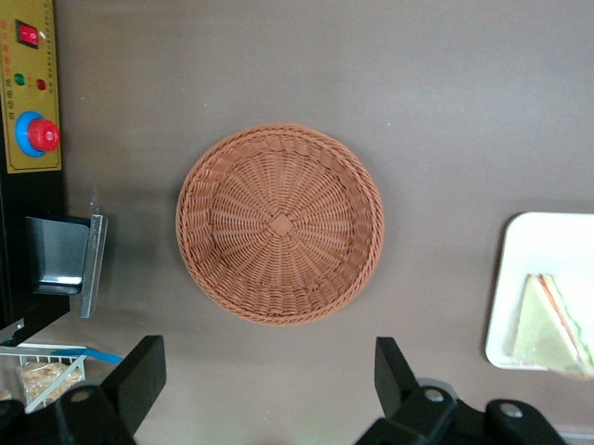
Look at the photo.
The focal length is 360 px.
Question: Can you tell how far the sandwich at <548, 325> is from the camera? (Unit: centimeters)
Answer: 57.3 cm.

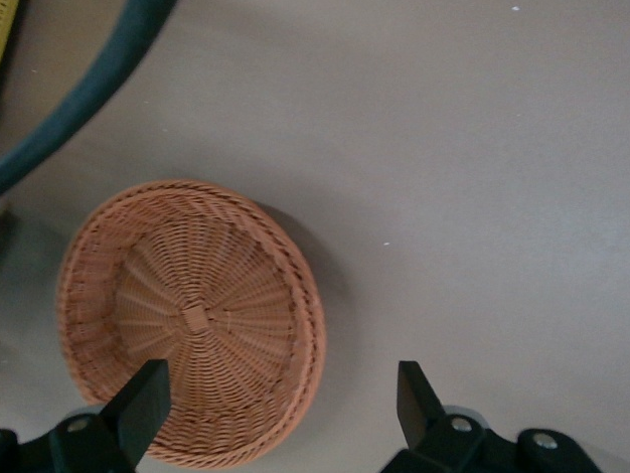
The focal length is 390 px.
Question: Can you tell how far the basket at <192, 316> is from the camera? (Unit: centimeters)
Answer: 42.0 cm.

